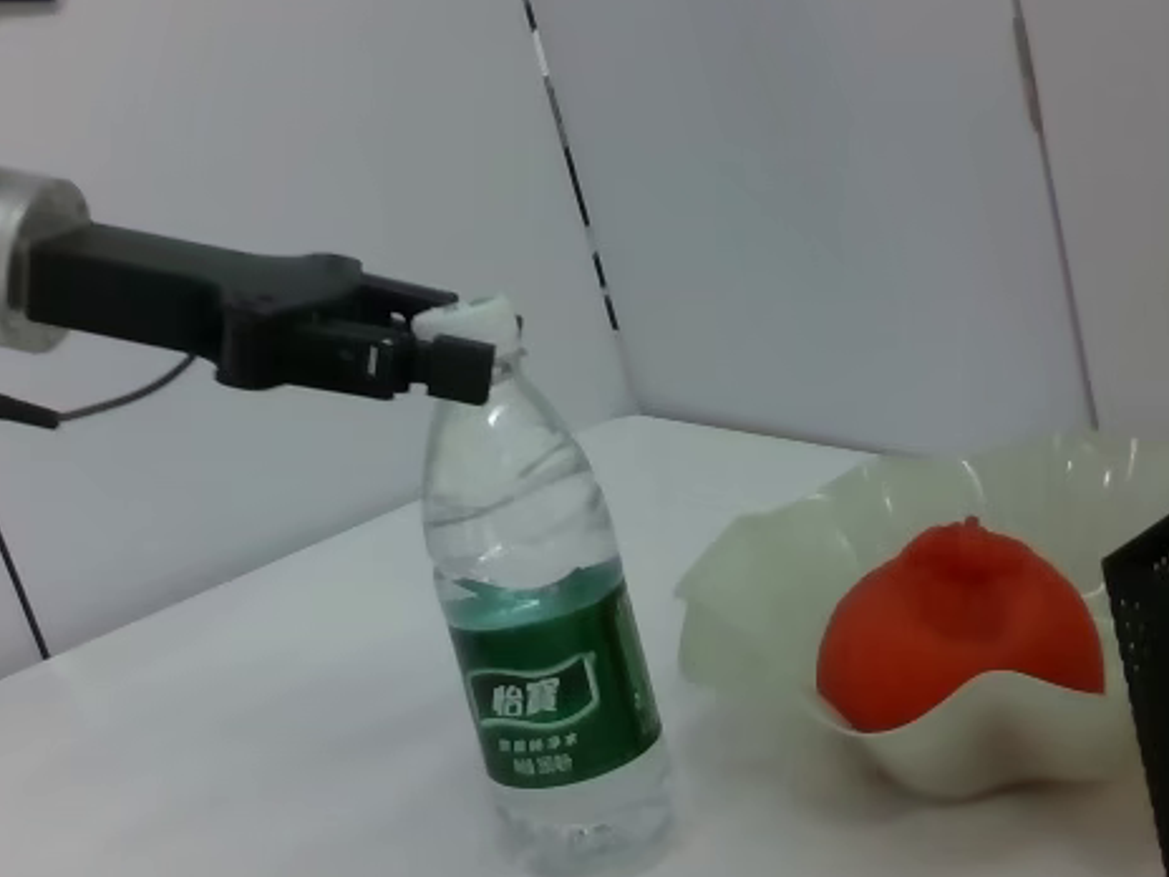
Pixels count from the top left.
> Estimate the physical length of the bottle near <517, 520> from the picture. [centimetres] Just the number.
18.5
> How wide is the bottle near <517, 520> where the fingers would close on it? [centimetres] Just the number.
5.8
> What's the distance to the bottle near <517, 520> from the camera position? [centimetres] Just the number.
46.8
